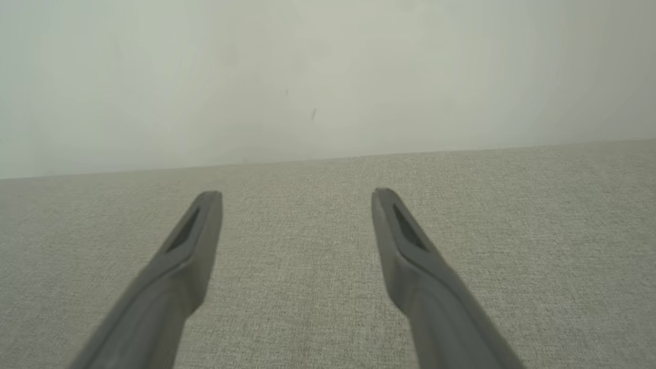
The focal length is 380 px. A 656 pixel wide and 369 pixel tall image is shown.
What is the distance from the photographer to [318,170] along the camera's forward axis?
0.370 meters

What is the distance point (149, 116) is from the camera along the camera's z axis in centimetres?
56.3

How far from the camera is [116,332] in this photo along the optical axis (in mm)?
65

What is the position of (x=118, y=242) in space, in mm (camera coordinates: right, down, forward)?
(-167, 46, 289)

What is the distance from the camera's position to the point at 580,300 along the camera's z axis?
194 mm

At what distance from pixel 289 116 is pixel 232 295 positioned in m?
0.351

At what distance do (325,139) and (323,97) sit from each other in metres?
0.061

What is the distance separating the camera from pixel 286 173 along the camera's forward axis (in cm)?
37.0

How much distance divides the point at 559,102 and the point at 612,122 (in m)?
0.072

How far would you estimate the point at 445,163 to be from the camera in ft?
1.145

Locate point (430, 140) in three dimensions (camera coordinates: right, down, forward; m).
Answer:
(0.141, -0.060, 0.520)

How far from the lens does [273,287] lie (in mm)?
226

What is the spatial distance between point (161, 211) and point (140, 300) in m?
0.276

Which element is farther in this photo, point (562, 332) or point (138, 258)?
point (138, 258)

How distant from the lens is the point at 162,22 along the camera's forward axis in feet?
1.620

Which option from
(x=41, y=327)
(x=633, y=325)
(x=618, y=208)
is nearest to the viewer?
(x=633, y=325)

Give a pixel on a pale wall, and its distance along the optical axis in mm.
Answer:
(310,18), 468 mm

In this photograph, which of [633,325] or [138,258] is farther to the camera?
[138,258]
